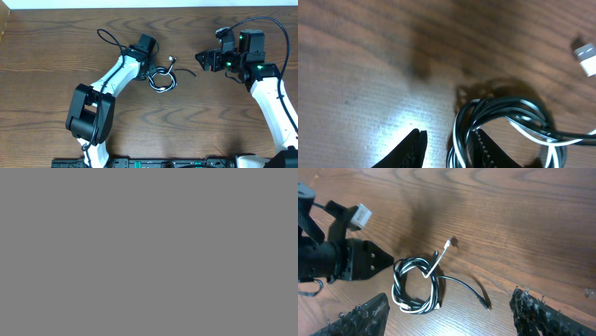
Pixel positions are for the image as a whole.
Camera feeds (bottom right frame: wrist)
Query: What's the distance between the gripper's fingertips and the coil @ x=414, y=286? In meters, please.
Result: About 0.257m from the coil @ x=414, y=286.
